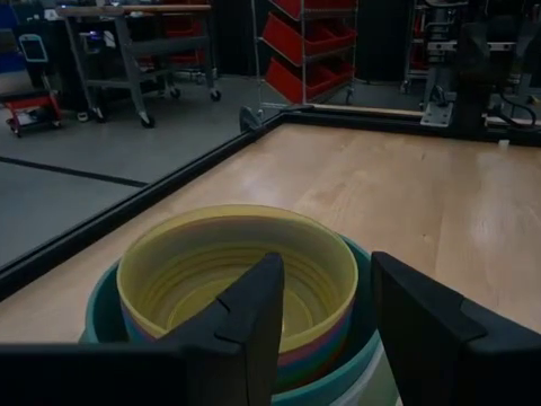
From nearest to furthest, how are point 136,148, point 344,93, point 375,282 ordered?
point 375,282 < point 136,148 < point 344,93

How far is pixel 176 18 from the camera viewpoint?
436.5 cm

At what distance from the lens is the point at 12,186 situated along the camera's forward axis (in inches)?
100.37

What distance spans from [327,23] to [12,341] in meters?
3.772

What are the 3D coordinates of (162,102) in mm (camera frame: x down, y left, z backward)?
(-1245, 1318, -4621)

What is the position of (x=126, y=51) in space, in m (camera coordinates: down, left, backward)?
(-1.390, 1.309, -3.448)

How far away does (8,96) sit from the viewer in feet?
11.846

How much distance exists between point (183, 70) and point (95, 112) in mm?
1228

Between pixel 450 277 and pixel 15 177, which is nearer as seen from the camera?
pixel 450 277

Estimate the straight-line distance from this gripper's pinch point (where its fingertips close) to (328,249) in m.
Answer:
0.104

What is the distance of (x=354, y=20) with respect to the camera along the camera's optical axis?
4038 millimetres

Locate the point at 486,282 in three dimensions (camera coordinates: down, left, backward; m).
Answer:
(0.071, -0.192, -0.309)

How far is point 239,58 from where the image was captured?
5333 millimetres

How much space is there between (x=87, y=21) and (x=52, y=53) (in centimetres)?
45.6

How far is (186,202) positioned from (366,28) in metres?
4.836

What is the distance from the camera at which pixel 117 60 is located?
391.2 centimetres

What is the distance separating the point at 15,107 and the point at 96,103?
0.684 meters

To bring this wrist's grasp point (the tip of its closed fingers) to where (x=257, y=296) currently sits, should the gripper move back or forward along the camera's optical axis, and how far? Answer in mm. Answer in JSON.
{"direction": "back", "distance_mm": 33}

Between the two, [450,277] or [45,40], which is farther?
[45,40]

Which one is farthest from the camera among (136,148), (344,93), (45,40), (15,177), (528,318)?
(344,93)

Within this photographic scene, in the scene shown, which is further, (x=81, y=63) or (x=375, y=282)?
(x=81, y=63)

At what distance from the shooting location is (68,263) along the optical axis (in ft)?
1.238

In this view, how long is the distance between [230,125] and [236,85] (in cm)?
191.3

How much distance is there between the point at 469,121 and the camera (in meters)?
0.636

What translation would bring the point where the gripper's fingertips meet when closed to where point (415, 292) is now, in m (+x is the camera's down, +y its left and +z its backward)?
(-0.001, -0.013, 0.033)

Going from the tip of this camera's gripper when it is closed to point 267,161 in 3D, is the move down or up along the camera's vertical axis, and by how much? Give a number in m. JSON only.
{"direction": "up", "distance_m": 0.087}

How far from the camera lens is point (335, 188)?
49.7 cm
